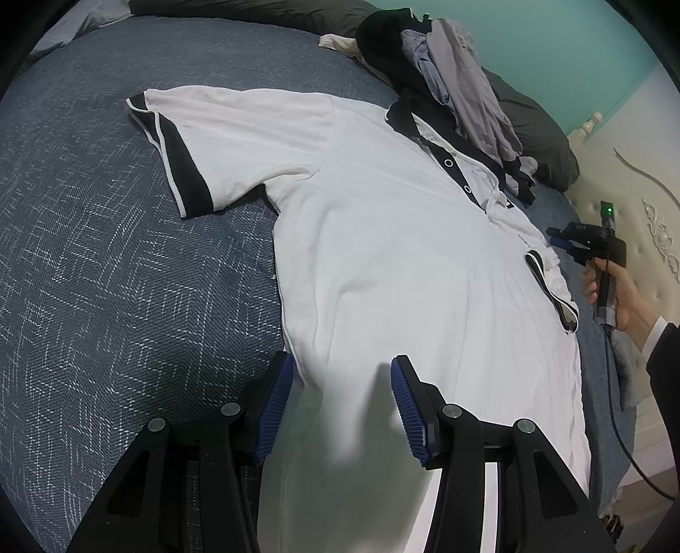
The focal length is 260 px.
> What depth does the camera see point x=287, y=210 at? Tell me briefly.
Somewhere near 13.8 cm.
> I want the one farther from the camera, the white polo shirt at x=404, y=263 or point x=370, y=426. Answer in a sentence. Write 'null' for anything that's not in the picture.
The white polo shirt at x=404, y=263 lies farther out.
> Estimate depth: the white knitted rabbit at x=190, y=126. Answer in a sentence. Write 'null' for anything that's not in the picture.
null
